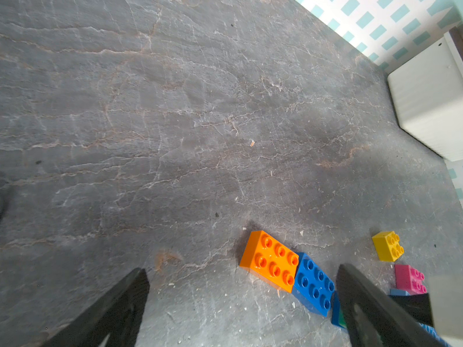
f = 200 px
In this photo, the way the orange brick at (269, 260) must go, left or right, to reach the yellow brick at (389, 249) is right.
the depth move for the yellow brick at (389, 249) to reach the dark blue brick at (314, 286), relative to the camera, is closer
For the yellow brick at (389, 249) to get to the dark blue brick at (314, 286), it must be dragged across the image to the left.
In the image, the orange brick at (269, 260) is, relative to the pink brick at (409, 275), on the left.
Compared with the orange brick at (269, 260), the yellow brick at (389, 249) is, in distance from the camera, farther.
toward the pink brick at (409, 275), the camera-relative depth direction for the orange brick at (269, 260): farther
